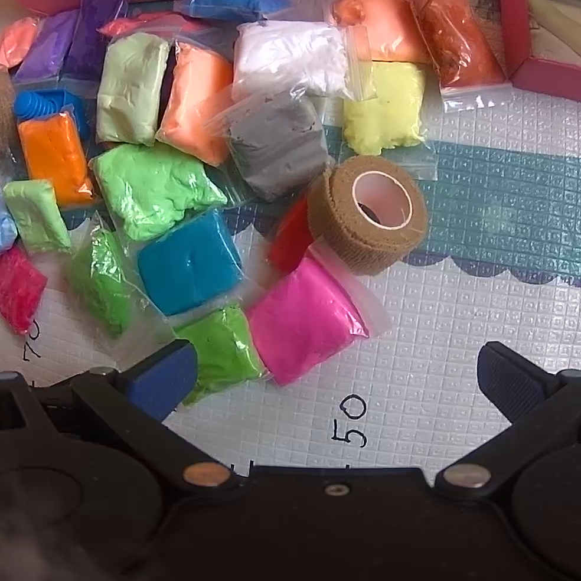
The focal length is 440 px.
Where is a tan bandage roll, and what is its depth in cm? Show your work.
Position in the image: (366, 205)
Opposite edges: (330, 169), (404, 256)
Size in the image = sqrt((404 - 330)^2 + (256 - 169)^2) = 114 px
True size: about 4.7 cm
Distance = focal length * true size / size in the image = 440 * 4.7 / 114 = 18.1 cm
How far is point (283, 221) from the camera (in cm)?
21.6
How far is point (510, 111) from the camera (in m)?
0.220
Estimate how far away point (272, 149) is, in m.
0.195
